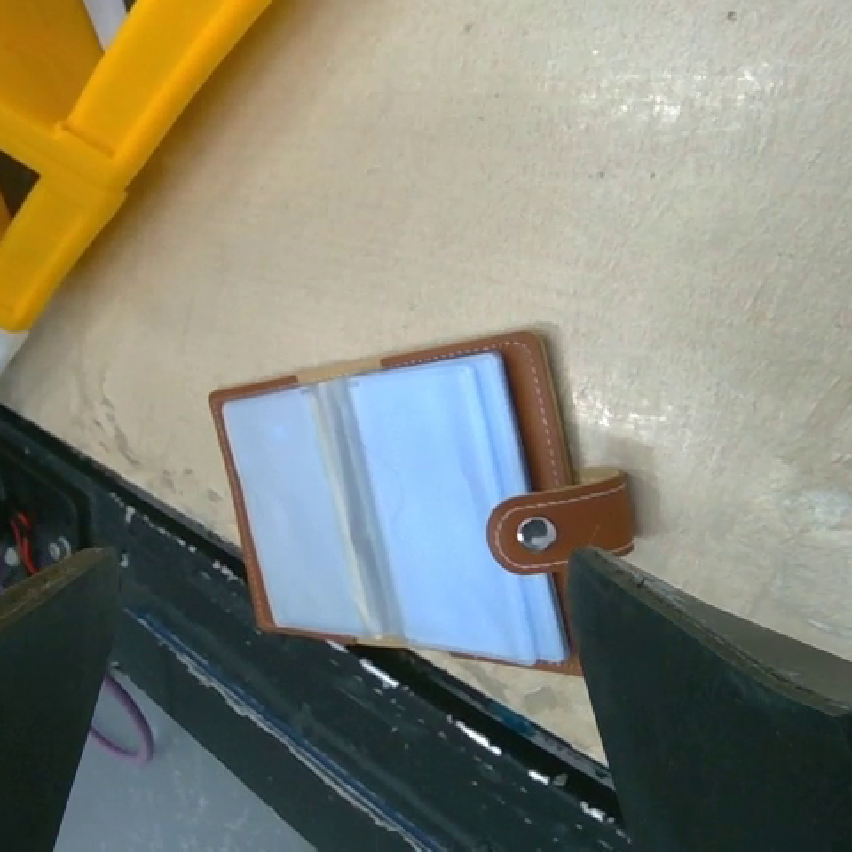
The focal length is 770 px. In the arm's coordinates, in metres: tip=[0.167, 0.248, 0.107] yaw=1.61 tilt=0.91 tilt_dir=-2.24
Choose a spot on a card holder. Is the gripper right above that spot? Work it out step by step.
Card holder: at (299, 451)
Where the gripper would land: (536, 484)
Error right in the image ≈ -0.107 m
Error up in the image ≈ -0.017 m (measured parallel to the ground, though from here the point appears above the landing spot)
Image right, in the arm's axes = (cos(yaw), sin(yaw)) = (cos(1.61), sin(1.61)) = (-0.039, 0.999)
Image up, in the arm's axes = (-sin(yaw), cos(yaw)) = (-0.999, -0.039)
Move = error right · image right + error up · image up = -0.107 · (-0.039, 0.999) + (-0.017) · (-0.999, -0.039) = (0.021, -0.106) m
New position = tip + move = (0.167, 0.248) + (0.021, -0.106) = (0.188, 0.142) m
Length of the move = √(0.021² + (-0.106)²) = 0.108 m
Lined up (within 0.02 m)? 0.108 ≥ 0.02, so no
